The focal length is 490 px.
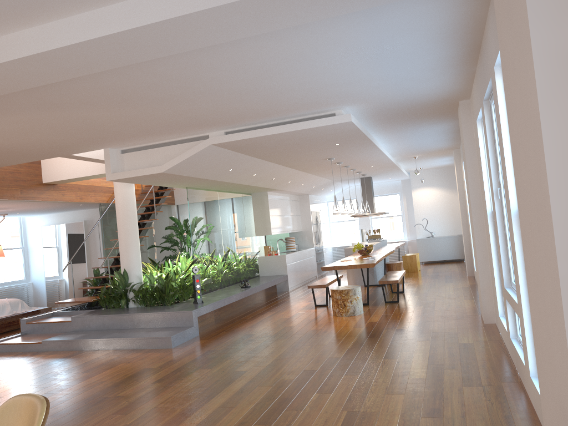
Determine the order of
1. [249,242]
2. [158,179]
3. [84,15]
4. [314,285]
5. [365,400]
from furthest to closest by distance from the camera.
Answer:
[249,242] → [314,285] → [158,179] → [365,400] → [84,15]

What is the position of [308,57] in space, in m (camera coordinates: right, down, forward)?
(0.19, -1.24, 3.92)

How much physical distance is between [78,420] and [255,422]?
4.99ft

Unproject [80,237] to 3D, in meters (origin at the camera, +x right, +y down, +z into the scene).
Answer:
(-4.96, 0.60, 12.01)

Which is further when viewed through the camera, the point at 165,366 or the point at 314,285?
the point at 314,285

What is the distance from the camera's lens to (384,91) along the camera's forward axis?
5.20 meters

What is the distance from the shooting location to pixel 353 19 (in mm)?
3282

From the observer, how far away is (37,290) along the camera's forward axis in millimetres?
12557

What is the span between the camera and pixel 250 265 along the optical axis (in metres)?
10.8

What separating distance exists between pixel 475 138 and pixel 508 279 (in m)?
2.13

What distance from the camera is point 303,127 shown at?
19.1 ft

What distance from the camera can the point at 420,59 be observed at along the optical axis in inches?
167

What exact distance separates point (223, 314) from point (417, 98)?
190 inches

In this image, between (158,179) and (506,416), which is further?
(158,179)

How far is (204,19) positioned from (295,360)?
3.53 m

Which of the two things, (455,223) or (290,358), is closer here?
(290,358)

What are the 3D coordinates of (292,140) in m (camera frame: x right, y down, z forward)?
(0.11, -0.96, 6.51)

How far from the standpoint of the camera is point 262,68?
4.07 metres

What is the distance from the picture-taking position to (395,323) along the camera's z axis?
6.45 m

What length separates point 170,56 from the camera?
360 centimetres

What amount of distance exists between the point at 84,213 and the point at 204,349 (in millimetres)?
7424

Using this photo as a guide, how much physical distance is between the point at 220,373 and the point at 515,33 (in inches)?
164

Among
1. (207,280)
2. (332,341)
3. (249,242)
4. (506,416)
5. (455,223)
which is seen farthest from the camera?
(455,223)
